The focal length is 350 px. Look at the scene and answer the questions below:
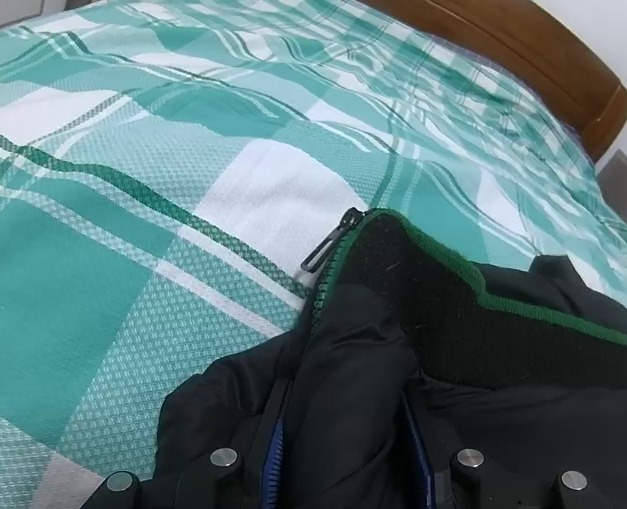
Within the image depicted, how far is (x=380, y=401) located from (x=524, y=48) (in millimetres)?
1735

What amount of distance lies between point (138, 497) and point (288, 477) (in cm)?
3.8

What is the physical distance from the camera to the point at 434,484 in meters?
0.06

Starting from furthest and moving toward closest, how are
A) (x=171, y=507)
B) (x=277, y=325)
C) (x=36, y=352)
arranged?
(x=277, y=325)
(x=36, y=352)
(x=171, y=507)

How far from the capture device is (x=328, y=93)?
1.195ft

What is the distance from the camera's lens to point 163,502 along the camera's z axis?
0.06 meters

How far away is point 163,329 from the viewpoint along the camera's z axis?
0.351ft

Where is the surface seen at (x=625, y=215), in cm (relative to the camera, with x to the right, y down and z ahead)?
(148.2, -25.4, 121.7)

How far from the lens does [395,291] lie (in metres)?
0.13

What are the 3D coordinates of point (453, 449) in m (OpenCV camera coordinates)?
(0.035, 0.048, 0.074)

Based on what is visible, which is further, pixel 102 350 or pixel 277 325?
pixel 277 325

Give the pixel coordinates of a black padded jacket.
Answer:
(544, 428)

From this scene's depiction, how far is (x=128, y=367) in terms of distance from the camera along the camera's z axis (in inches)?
3.68

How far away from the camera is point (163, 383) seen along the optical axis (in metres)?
0.10

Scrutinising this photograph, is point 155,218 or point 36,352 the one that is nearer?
point 36,352

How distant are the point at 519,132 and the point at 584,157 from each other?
49.4 centimetres

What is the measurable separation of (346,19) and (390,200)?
3.859ft

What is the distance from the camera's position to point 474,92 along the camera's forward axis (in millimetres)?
1055
